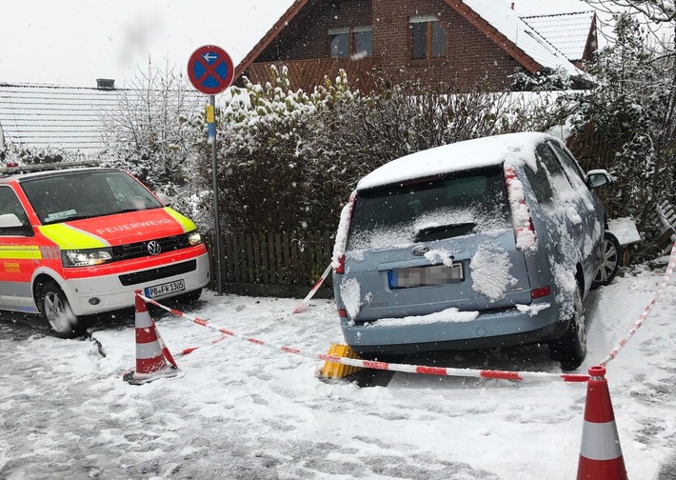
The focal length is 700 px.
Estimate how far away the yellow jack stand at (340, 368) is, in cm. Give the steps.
Endpoints: (320, 370), (359, 370)
Actual size ≈ 33.4 cm
Size in pixels = 359 − 320 = 39 px
Depth = focal length × actual size / size in pixels = 700 × 33.4 / 39 = 599.5 cm
